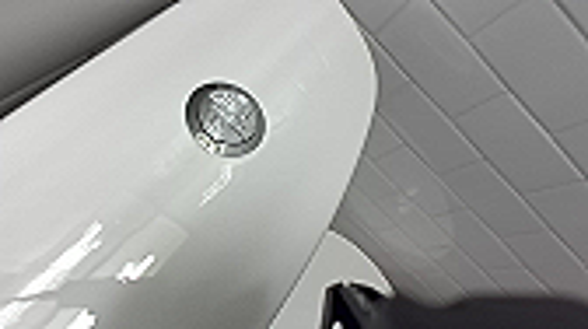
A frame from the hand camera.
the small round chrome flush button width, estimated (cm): 5.4
